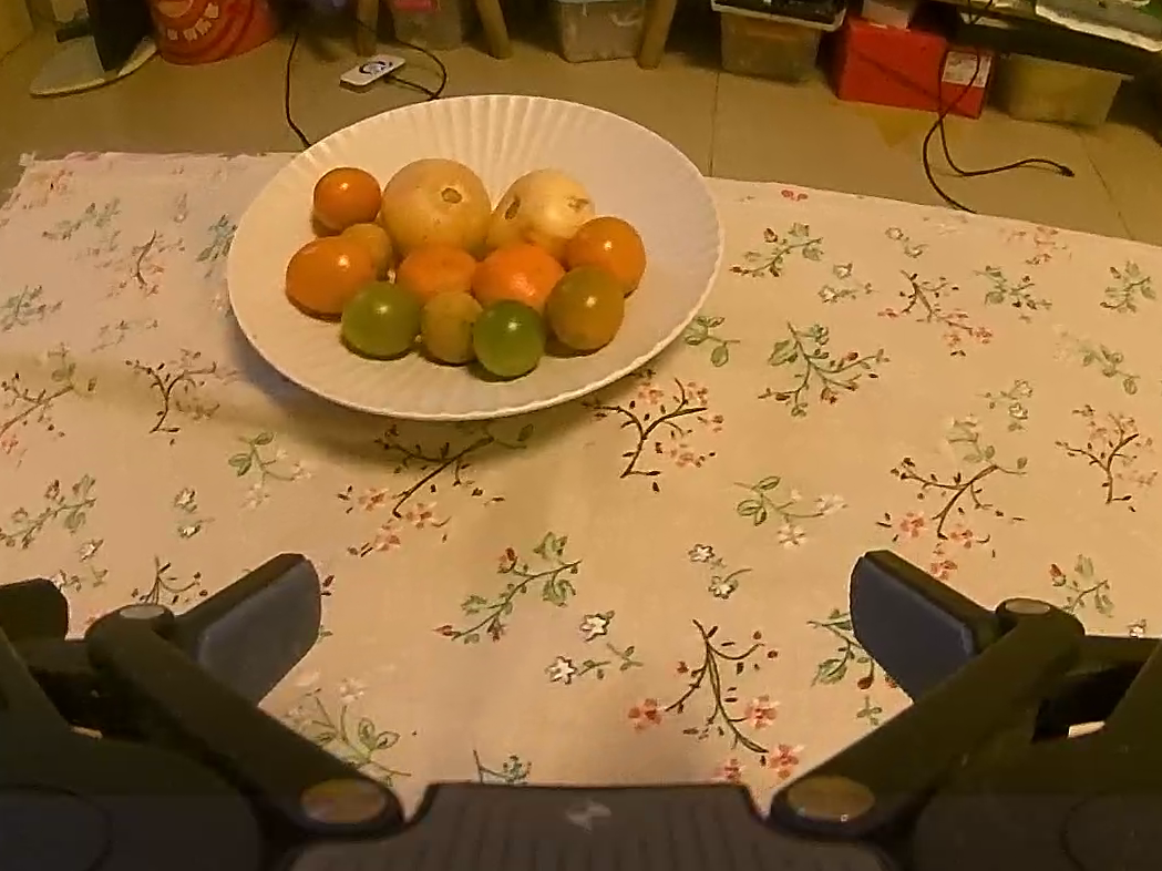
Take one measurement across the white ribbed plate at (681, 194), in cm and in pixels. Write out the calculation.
Physical size ≈ 20.6 cm
Edge pixels: (231, 306), (717, 212)
Apparent size = √((717 - 231)² + (306 - 212)²) = 495 px
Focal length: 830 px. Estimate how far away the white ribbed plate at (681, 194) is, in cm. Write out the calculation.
Depth = focal length × physical size / apparent size = 830 × 20.6 / 495 = 34.5 cm
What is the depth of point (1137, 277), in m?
0.380
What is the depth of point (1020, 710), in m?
0.066
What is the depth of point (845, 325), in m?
0.351
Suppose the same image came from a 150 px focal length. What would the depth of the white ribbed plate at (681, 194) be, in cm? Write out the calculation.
Depth = focal length × physical size / apparent size = 150 × 20.6 / 495 = 6.2 cm
